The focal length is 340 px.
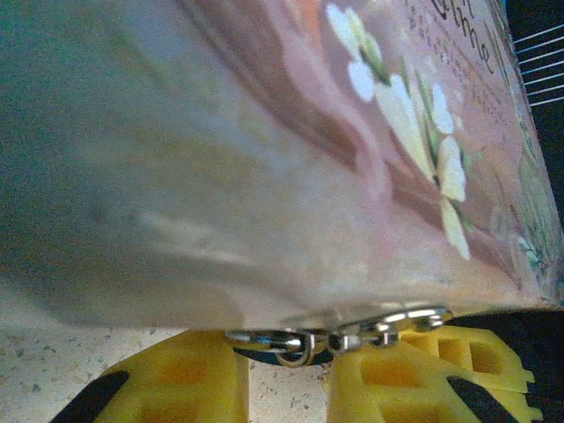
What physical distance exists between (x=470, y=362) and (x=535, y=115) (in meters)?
0.609

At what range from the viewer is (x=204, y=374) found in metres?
0.065

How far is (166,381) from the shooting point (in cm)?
6.1

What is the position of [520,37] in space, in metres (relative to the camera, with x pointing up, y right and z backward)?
(0.292, 0.401, -0.571)

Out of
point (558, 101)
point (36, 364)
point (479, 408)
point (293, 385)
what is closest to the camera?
point (479, 408)

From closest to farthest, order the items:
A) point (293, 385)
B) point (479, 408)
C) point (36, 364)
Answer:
1. point (479, 408)
2. point (36, 364)
3. point (293, 385)

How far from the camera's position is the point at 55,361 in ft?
0.351

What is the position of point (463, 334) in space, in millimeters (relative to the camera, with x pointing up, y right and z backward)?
(-45, 66, -123)

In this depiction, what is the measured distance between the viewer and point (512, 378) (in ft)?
0.376

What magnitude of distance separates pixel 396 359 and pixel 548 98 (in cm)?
66.5

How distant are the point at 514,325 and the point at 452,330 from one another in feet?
0.083

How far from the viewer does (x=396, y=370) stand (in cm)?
6.6

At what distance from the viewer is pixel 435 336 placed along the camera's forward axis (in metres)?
0.123

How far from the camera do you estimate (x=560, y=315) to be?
0.128 meters

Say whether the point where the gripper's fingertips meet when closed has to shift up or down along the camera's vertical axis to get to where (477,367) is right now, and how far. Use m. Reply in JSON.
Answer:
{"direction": "down", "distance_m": 0.022}

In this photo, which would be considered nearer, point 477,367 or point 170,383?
point 170,383

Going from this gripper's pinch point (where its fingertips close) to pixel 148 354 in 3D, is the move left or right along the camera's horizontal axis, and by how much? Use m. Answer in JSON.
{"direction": "left", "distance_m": 0.028}

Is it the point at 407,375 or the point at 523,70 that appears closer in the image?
the point at 407,375

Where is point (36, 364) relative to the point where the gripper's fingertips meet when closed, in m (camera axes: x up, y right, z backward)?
(-0.013, -0.076, -0.011)

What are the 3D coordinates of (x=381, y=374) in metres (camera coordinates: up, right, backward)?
(-0.033, 0.020, -0.068)

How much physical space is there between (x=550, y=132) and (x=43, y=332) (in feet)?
2.289

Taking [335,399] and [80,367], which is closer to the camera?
[335,399]

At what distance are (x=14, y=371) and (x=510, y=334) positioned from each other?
16.5 centimetres

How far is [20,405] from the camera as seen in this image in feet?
0.330

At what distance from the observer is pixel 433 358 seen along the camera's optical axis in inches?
2.72

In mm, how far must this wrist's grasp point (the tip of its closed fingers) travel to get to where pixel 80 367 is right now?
72
